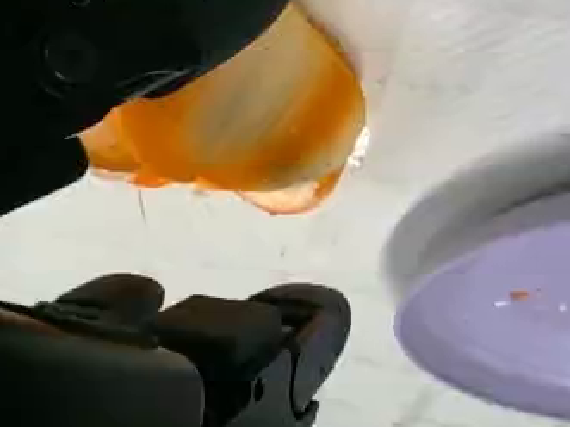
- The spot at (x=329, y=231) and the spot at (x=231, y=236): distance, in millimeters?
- 45 mm
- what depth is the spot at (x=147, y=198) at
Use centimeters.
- 29 cm
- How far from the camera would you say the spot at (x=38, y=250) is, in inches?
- 14 in
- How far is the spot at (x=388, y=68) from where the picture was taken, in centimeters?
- 21 cm
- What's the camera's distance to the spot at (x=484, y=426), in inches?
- 18 in
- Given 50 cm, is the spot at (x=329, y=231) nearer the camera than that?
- yes
